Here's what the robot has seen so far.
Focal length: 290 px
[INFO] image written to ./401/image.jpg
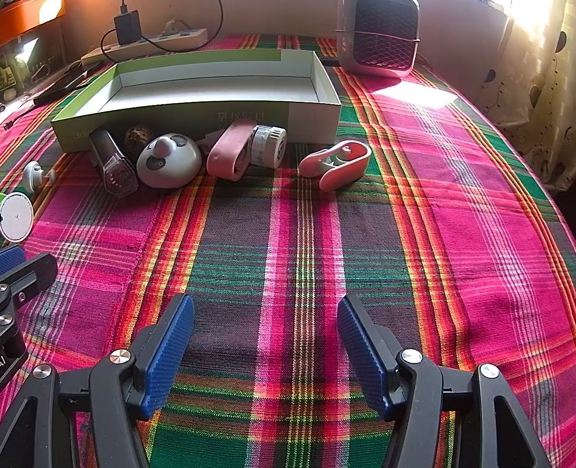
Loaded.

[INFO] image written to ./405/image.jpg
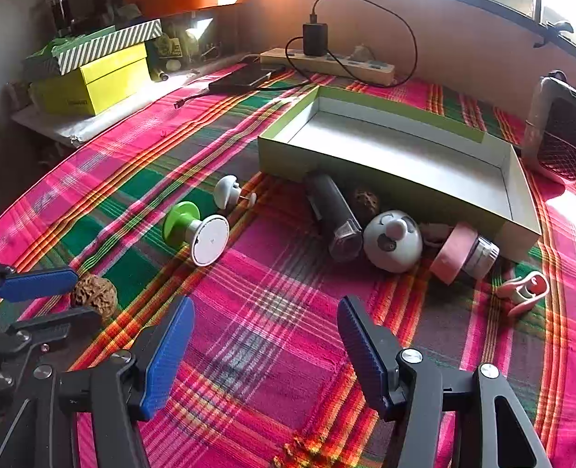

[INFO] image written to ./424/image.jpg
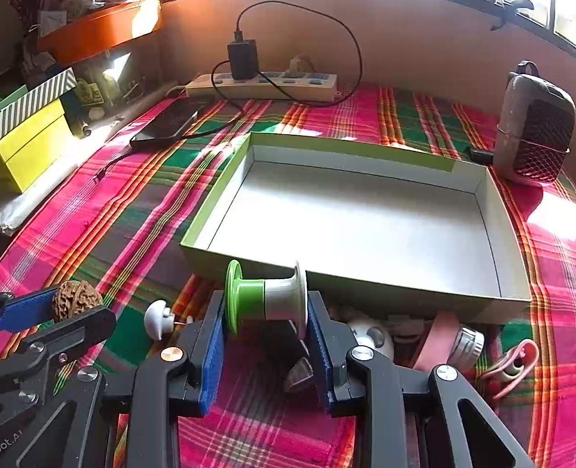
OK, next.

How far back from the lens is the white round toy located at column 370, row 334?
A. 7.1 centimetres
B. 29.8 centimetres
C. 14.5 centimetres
C
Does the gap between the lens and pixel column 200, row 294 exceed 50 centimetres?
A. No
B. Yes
A
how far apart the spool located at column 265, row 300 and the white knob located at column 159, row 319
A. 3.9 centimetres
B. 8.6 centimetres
B
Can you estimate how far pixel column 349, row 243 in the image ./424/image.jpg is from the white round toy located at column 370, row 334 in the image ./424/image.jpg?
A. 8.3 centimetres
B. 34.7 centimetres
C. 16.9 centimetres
A
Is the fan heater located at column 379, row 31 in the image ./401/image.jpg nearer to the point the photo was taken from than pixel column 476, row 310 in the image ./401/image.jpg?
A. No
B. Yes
A
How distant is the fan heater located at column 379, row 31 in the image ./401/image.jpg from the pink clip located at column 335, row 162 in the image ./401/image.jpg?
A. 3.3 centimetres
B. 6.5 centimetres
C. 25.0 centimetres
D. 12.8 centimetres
C
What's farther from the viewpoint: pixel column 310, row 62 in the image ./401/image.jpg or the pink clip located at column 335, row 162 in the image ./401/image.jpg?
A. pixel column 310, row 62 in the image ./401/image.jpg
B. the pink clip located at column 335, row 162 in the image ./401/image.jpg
A
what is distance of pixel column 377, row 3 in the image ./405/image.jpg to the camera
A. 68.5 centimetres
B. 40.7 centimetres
B
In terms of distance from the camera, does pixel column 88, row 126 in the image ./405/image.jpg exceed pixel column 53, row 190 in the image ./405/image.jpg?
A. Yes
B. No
A
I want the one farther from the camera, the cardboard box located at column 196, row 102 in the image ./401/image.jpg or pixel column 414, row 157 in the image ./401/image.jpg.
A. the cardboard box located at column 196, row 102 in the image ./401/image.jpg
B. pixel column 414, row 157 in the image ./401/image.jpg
B
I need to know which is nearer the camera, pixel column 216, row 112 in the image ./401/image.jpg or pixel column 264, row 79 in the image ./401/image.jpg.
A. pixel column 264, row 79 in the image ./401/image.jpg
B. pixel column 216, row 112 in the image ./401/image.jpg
B
